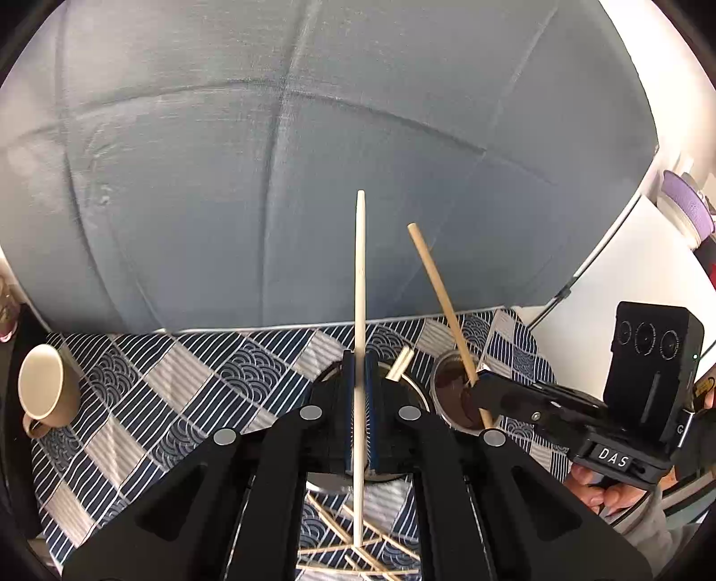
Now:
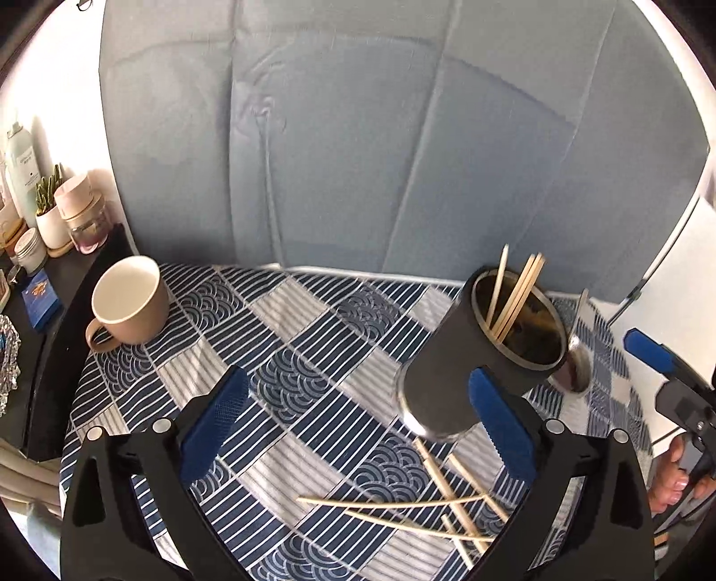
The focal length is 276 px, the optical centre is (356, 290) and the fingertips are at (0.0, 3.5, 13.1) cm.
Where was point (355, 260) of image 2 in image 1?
[233, 317]
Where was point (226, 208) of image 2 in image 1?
[102, 290]
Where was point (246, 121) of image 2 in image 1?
[92, 210]
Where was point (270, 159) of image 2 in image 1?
[122, 244]
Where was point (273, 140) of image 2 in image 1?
[119, 226]
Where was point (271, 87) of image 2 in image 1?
[104, 173]
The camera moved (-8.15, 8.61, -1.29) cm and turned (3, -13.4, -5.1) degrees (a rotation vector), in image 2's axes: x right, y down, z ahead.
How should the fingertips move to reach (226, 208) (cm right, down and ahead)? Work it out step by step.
In image 1: (102, 290)
Lens distortion: noticeable, but triangulation still works here
Corrected for the turn = (102, 290) rotated by (-3, 13.4, 5.1) degrees = (202, 287)
Parallax in y = 287 − 208 = 79 px
Pixels from centre = 287 − 290 = -3 px
Depth = (focal length × move down − pixels from centre × move ahead) / parallax = (276 × 8.61 − (-3) × (-1.29)) / 79 = (2376.36 − 3.87) / 79 = 2372.49 / 79 = 30.0 cm
Right of the camera ≈ -15.9 cm
Down from the camera ≈ -10.0 cm
Offset = (right, down, depth) − fingertips = (-15.9, -10.0, 30.0) − (0.0, 3.5, 13.1) = (-15.9, -13.5, 16.9) cm
Between the fingers? no
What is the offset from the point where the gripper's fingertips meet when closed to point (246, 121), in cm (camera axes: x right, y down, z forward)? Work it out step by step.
In image 1: (92, 210)
Lens distortion: noticeable, but triangulation still works here
Corrected for the turn = (92, 210) rotated by (-3, 13.4, 5.1) degrees = (203, 220)
Parallax in y = 220 − 121 = 99 px
Pixels from centre = 220 − 290 = -70 px
Depth = (focal length × move down − pixels from centre × move ahead) / parallax = (276 × 8.61 − (-70) × (-1.29)) / 99 = (2376.36 − 90.3) / 99 = 2286.06 / 99 = 23.1 cm
Right of the camera ≈ -11.4 cm
Down from the camera ≈ -17.6 cm
Offset = (right, down, depth) − fingertips = (-11.4, -17.6, 23.1) − (0.0, 3.5, 13.1) = (-11.4, -21.1, 10.0) cm
Between the fingers? no
